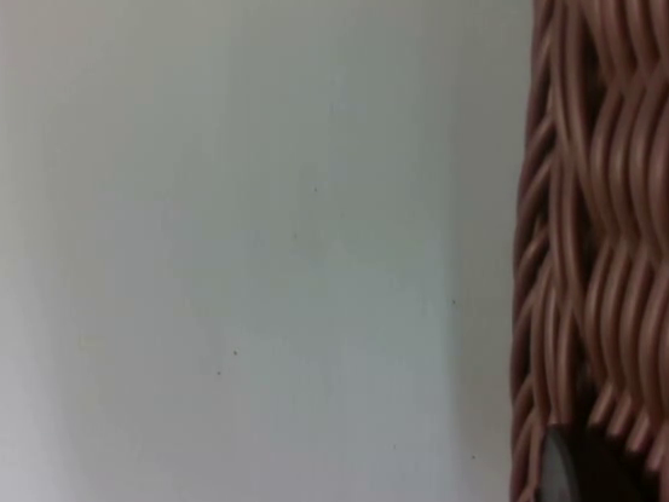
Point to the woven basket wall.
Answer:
[618, 235]

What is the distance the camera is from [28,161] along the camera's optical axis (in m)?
0.22

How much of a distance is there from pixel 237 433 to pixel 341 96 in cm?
11.9

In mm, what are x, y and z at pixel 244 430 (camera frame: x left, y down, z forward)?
(30, 59, 245)

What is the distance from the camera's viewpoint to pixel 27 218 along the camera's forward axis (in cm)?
21.9

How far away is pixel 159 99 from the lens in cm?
23.3

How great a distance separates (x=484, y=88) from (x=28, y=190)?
16.1cm

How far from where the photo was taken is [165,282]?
234 millimetres

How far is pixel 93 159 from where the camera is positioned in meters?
0.23

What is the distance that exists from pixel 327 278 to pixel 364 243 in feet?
0.06

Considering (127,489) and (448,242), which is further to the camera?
(448,242)

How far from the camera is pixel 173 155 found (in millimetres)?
235

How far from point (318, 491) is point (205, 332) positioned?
0.07 metres

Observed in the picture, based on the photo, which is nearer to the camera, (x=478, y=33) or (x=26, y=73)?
(x=26, y=73)

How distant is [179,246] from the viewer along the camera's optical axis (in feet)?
0.77

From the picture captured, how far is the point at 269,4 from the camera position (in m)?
0.24

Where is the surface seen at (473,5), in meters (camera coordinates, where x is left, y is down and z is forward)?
(-0.051, -0.089, 0.274)
